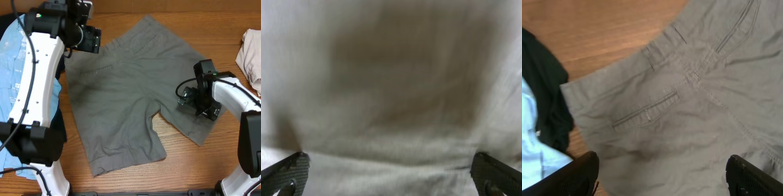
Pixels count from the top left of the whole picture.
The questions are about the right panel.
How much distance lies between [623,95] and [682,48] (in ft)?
0.463

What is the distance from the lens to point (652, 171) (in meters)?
0.327

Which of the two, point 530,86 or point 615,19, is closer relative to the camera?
point 530,86

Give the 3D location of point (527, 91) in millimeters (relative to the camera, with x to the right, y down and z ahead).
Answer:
(-207, -10, 304)

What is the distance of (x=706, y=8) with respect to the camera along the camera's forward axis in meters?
0.337

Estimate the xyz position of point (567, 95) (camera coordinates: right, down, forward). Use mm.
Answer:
(-149, -5, 321)

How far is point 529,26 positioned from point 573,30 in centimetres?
7.8

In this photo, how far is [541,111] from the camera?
29.9 centimetres

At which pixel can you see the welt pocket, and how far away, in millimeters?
(647,111), 330 millimeters

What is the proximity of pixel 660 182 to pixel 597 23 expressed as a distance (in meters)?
0.316

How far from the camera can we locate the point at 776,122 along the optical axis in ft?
1.091

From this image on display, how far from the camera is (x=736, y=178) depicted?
3.21 inches

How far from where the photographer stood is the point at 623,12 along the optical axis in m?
0.335

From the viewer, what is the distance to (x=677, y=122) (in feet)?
1.084

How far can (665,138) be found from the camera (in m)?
0.329

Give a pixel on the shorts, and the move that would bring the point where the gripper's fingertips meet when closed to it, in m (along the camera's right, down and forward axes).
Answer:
(707, 109), offset (0.100, -0.013, 0.237)

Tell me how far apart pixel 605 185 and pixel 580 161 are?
11.17 inches
